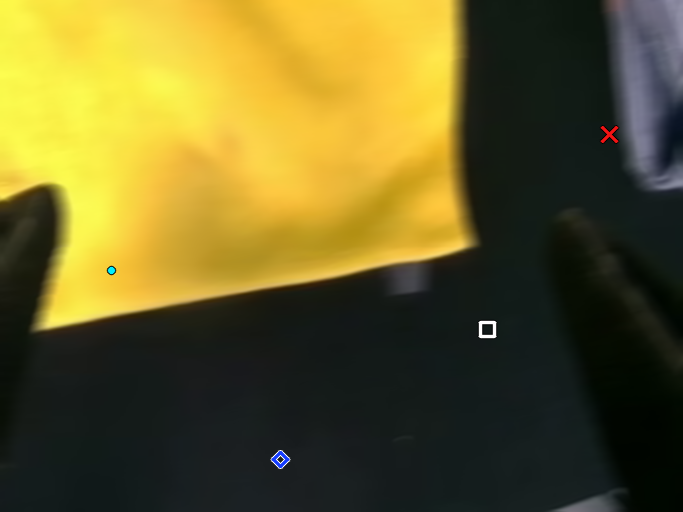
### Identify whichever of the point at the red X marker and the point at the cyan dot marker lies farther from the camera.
The point at the red X marker is further away.

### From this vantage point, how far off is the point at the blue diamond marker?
Close to 31.1 centimeters.

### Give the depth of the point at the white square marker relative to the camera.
Roughly 33.0 centimeters from the viewpoint.

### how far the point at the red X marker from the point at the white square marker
Estimated: 10.4 centimeters.

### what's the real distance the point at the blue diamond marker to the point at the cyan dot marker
Roughly 13.4 centimeters in a straight line.

